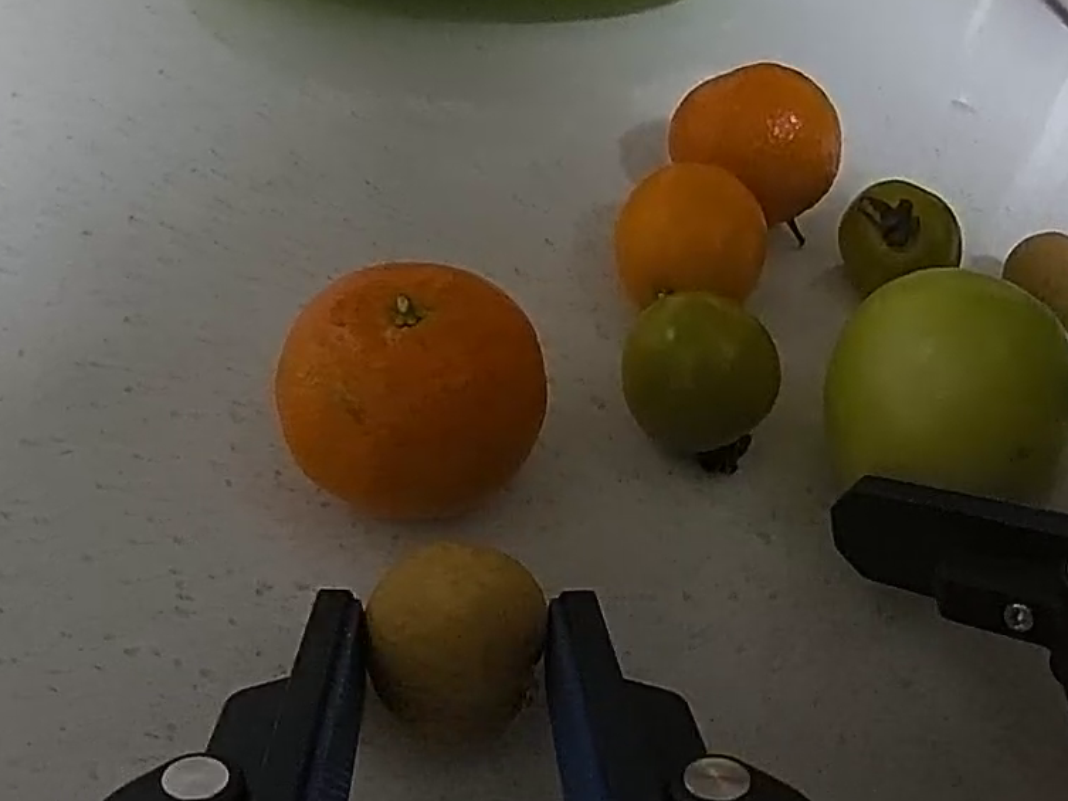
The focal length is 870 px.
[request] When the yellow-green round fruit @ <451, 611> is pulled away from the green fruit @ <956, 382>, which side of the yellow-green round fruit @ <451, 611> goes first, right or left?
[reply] left
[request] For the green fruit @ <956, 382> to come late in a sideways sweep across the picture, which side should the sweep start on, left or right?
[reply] left
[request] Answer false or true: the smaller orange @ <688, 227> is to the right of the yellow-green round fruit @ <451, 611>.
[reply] true
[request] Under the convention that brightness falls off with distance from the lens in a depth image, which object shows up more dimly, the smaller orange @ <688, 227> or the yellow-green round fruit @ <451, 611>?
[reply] the smaller orange
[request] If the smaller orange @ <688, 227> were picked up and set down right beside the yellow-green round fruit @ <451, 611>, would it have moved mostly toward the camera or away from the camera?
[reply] toward the camera
